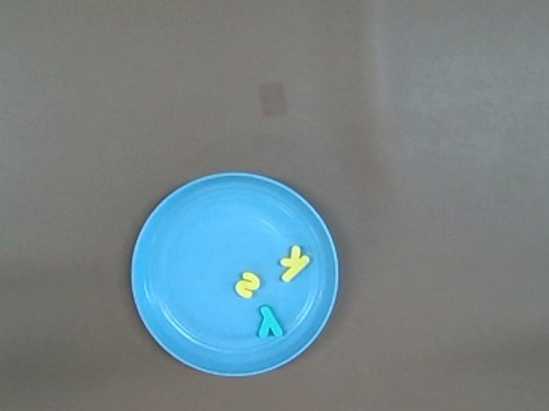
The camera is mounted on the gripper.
[INFO] the blue plate est. width: 7.8 inches
[INFO] depth reading for the blue plate: 22.7 inches
